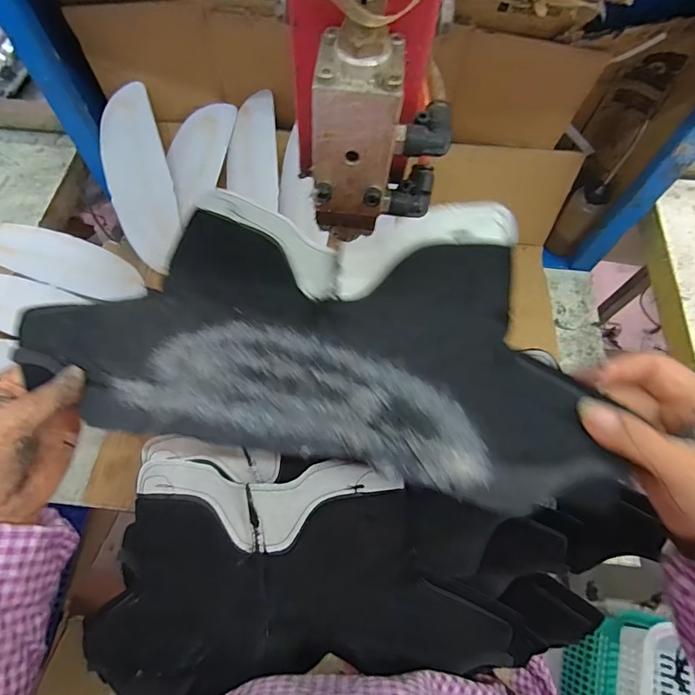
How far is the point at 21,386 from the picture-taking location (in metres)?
0.283

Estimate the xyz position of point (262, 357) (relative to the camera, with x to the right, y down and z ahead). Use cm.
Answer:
(-6.0, 0.8, 29.7)

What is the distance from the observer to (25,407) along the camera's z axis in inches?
10.67

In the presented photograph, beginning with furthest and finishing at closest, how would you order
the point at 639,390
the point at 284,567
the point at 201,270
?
1. the point at 284,567
2. the point at 201,270
3. the point at 639,390

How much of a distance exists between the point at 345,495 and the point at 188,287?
203 mm

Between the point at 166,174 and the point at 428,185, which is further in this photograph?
the point at 166,174

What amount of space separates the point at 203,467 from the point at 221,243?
0.212 metres

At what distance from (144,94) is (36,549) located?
1.517 feet

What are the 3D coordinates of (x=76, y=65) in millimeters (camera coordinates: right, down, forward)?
(-279, -289, 435)

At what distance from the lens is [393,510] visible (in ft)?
1.136

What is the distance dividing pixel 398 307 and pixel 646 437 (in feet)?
0.545

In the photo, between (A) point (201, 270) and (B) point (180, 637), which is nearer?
(A) point (201, 270)

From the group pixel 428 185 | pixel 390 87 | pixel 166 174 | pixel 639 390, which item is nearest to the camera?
pixel 390 87

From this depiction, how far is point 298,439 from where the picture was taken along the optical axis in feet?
0.900

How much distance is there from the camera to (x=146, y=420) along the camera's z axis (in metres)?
0.278

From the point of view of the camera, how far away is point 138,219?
1.730 ft

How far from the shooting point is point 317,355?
11.88 inches

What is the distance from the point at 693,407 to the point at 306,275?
0.258 metres

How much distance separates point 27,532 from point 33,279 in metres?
0.360

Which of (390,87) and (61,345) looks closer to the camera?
(390,87)

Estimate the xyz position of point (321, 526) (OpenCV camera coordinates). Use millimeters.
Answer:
(-23, 149, 352)

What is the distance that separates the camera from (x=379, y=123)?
17.3 centimetres

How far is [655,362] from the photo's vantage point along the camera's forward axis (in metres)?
0.262
